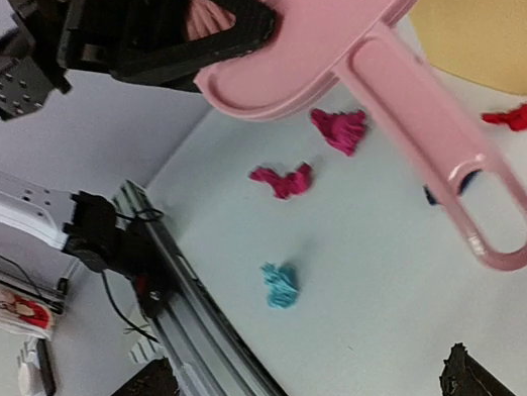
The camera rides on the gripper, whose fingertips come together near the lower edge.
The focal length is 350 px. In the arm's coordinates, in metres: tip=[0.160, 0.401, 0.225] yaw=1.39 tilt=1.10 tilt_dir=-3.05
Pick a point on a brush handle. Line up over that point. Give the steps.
Brush handle: pixel (392, 82)
Going straight down, the gripper lands at: (430, 386)
Offset right in the image ~ 0.044 m (measured parallel to the ground, though from here the point appears left of the landing spot)
Offset up in the image ~ 0.075 m
Image right, in the arm's axes = (cos(yaw), sin(yaw)) = (cos(1.39), sin(1.39)) = (0.180, 0.984)
Image up, in the arm's axes = (-sin(yaw), cos(yaw)) = (-0.984, 0.180)
Move = offset right * image right + offset up * image up = 0.044 * (0.180, 0.984) + 0.075 * (-0.984, 0.180) = (-0.066, 0.057) m
Target = tip + move = (0.160, 0.401) + (-0.066, 0.057) = (0.094, 0.458) m
Length of the move = sqrt((-0.066)**2 + 0.057**2) = 0.087 m
Lined up already (within 0.02 m)? 0.087 >= 0.02, so no
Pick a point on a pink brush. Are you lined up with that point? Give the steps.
Pink brush: pixel (338, 7)
Going straight down, the gripper lands at: (430, 386)
Offset right in the image ~ 0.037 m (measured parallel to the ground, though from here the point appears left of the landing spot)
Offset up in the image ~ 0.103 m
Image right, in the arm's axes = (cos(yaw), sin(yaw)) = (cos(1.39), sin(1.39)) = (0.180, 0.984)
Image up, in the arm's axes = (-sin(yaw), cos(yaw)) = (-0.984, 0.180)
Move = offset right * image right + offset up * image up = 0.037 * (0.180, 0.984) + 0.103 * (-0.984, 0.180) = (-0.095, 0.055) m
Target = tip + move = (0.160, 0.401) + (-0.095, 0.055) = (0.065, 0.456) m
Length of the move = sqrt((-0.095)**2 + 0.055**2) = 0.110 m
Lined up (within 0.02 m)? 0.110 >= 0.02, so no
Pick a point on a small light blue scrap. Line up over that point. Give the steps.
Small light blue scrap: pixel (280, 277)
Going straight down, the gripper lands at: (430, 386)
Offset right in the image ~ -0.137 m
Offset up in the image ~ 0.124 m
Image right, in the arm's axes = (cos(yaw), sin(yaw)) = (cos(1.39), sin(1.39)) = (0.180, 0.984)
Image up, in the arm's axes = (-sin(yaw), cos(yaw)) = (-0.984, 0.180)
Move = offset right * image right + offset up * image up = -0.137 * (0.180, 0.984) + 0.124 * (-0.984, 0.180) = (-0.147, -0.112) m
Target = tip + move = (0.160, 0.401) + (-0.147, -0.112) = (0.013, 0.289) m
Length of the move = sqrt((-0.147)**2 + (-0.112)**2) = 0.185 m
Lined up already (within 0.02 m)? 0.185 >= 0.02, so no
